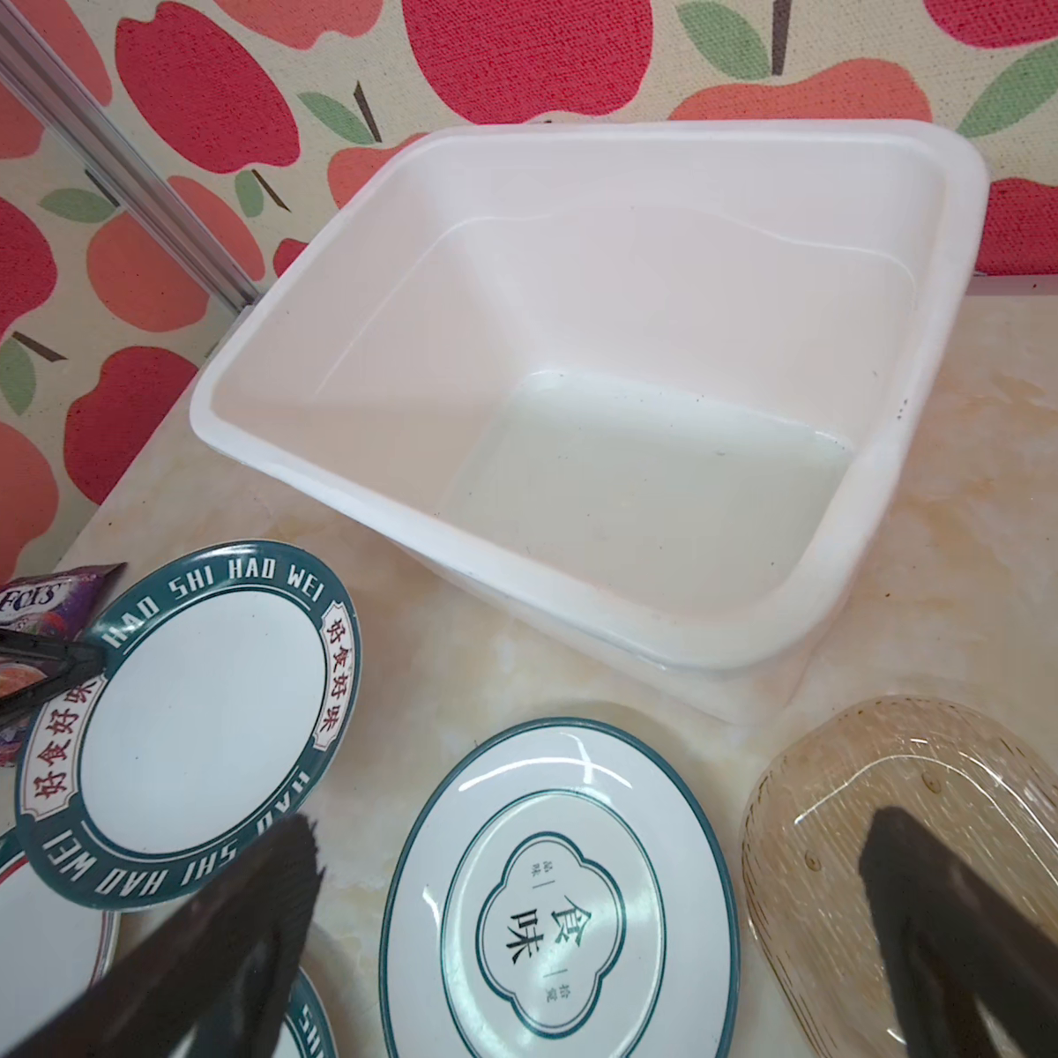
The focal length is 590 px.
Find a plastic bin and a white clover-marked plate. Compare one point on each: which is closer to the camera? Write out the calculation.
Plastic bin: pixel (593, 354), depth ~ 45.5 cm
White clover-marked plate: pixel (558, 938), depth ~ 29.4 cm
Depths: 29.4 < 45.5
Answer: white clover-marked plate
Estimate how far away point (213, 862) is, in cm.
28.3
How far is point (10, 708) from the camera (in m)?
0.31
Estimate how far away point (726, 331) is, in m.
0.37
